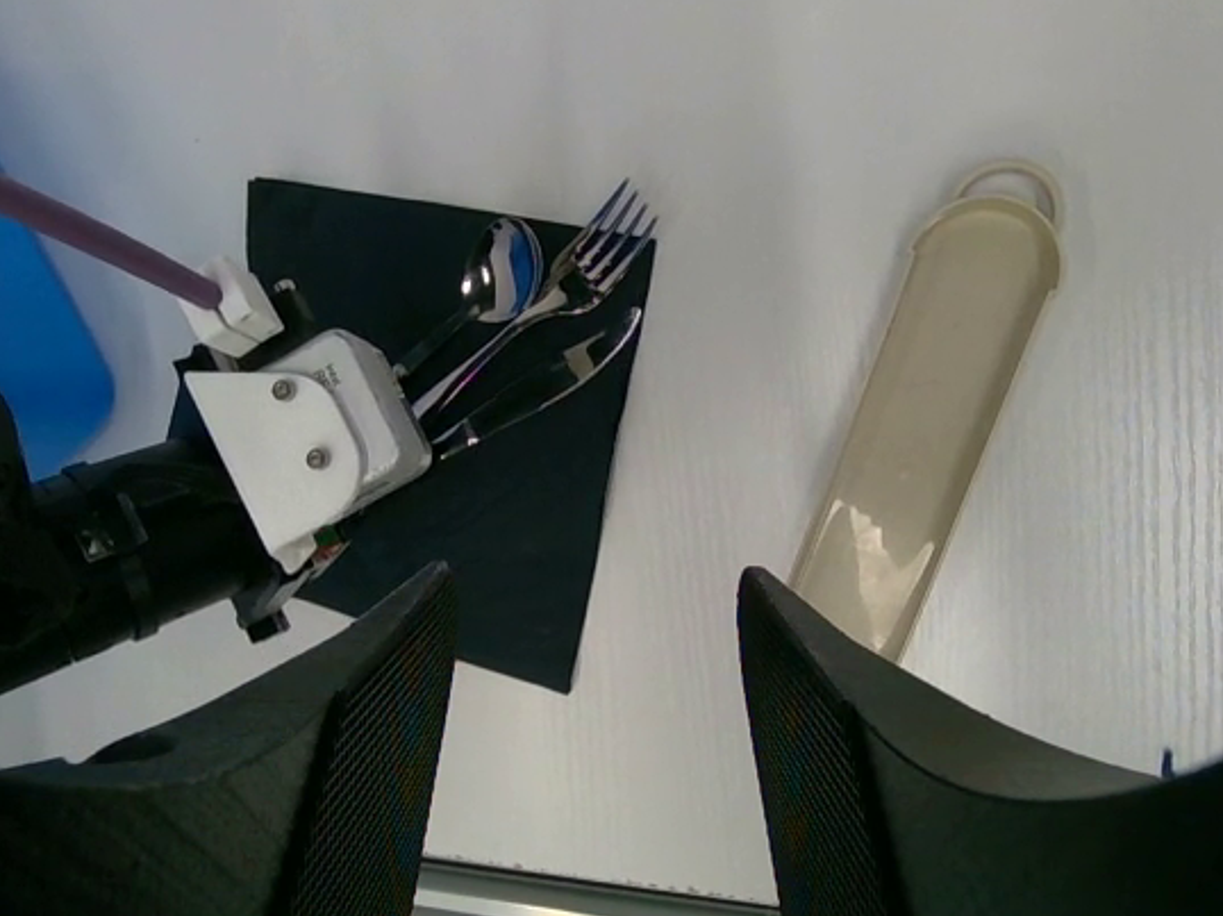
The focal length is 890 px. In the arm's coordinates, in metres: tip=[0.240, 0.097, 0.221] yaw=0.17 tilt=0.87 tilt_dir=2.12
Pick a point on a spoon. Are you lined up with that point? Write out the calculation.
Spoon: pixel (501, 280)
Going straight down, the gripper lands at: (819, 478)
Error right in the image ≈ -0.125 m
Error up in the image ≈ 0.077 m
Image right, in the arm's axes = (cos(yaw), sin(yaw)) = (cos(0.17), sin(0.17)) = (0.986, 0.169)
Image up, in the arm's axes = (-sin(yaw), cos(yaw)) = (-0.169, 0.986)
Move = error right · image right + error up · image up = -0.125 · (0.986, 0.169) + 0.077 · (-0.169, 0.986) = (-0.136, 0.055) m
Goal = tip + move = (0.240, 0.097) + (-0.136, 0.055) = (0.104, 0.152) m
Distance to move = √((-0.136)² + 0.055²) = 0.147 m
Lined up (within 0.02 m)? 0.147 ≥ 0.02, so no
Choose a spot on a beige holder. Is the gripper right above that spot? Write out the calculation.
Beige holder: pixel (985, 267)
Going straight down, the gripper lands at: (819, 478)
Error right in the image ≈ 0.057 m
Error up in the image ≈ 0.076 m
Image right, in the arm's axes = (cos(yaw), sin(yaw)) = (cos(0.17), sin(0.17)) = (0.986, 0.169)
Image up, in the arm's axes = (-sin(yaw), cos(yaw)) = (-0.169, 0.986)
Move = error right · image right + error up · image up = 0.057 · (0.986, 0.169) + 0.076 · (-0.169, 0.986) = (0.043, 0.085) m
Goal = tip + move = (0.240, 0.097) + (0.043, 0.085) = (0.283, 0.182) m
Distance to move = √(0.043² + 0.085²) = 0.095 m
Lined up (within 0.02 m)? 0.095 ≥ 0.02, so no
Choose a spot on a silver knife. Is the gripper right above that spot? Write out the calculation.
Silver knife: pixel (576, 364)
Going straight down, the gripper lands at: (819, 478)
Error right in the image ≈ -0.100 m
Error up in the image ≈ 0.044 m
Image right, in the arm's axes = (cos(yaw), sin(yaw)) = (cos(0.17), sin(0.17)) = (0.986, 0.169)
Image up, in the arm's axes = (-sin(yaw), cos(yaw)) = (-0.169, 0.986)
Move = error right · image right + error up · image up = -0.100 · (0.986, 0.169) + 0.044 · (-0.169, 0.986) = (-0.106, 0.026) m
Goal = tip + move = (0.240, 0.097) + (-0.106, 0.026) = (0.134, 0.123) m
Distance to move = √((-0.106)² + 0.026²) = 0.109 m
Lined up (within 0.02 m)? 0.109 ≥ 0.02, so no
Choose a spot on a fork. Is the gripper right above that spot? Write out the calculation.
Fork: pixel (592, 267)
Going straight down, the gripper lands at: (819, 478)
Error right in the image ≈ -0.092 m
Error up in the image ≈ 0.083 m
Image right, in the arm's axes = (cos(yaw), sin(yaw)) = (cos(0.17), sin(0.17)) = (0.986, 0.169)
Image up, in the arm's axes = (-sin(yaw), cos(yaw)) = (-0.169, 0.986)
Move = error right · image right + error up · image up = -0.092 · (0.986, 0.169) + 0.083 · (-0.169, 0.986) = (-0.105, 0.066) m
Goal = tip + move = (0.240, 0.097) + (-0.105, 0.066) = (0.135, 0.163) m
Distance to move = √((-0.105)² + 0.066²) = 0.124 m
Lined up (within 0.02 m)? 0.124 ≥ 0.02, so no
